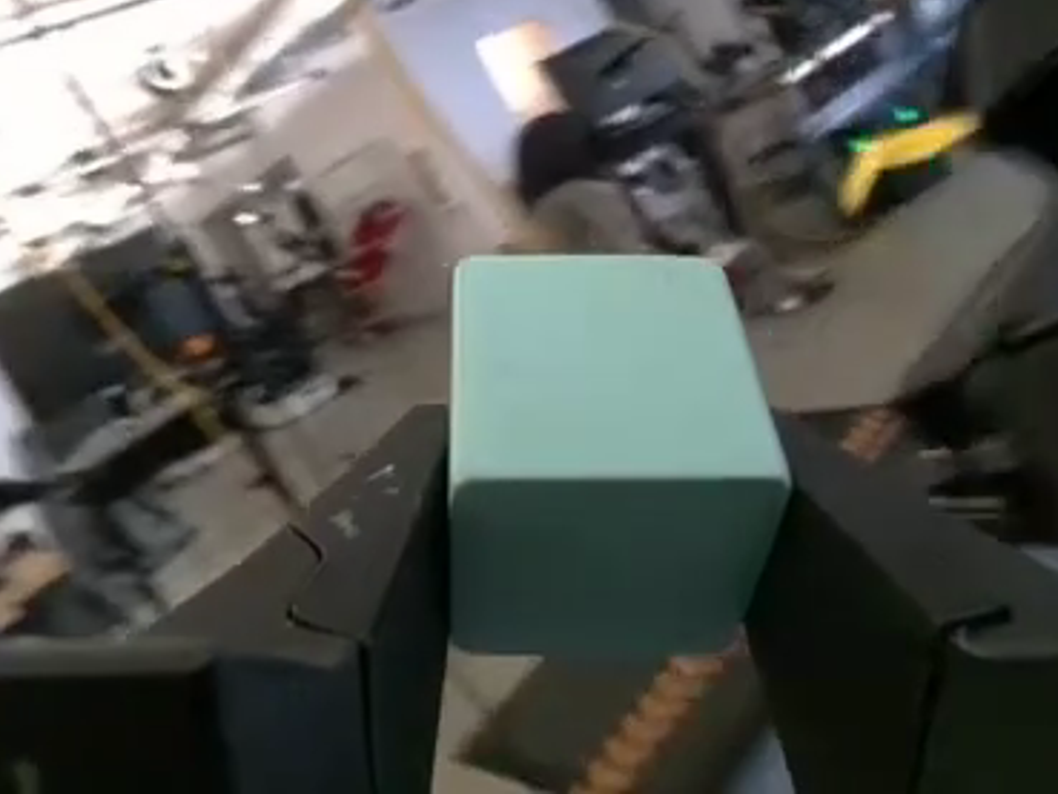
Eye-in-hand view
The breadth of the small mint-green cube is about 0.03m.
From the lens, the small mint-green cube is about 0.08m away.
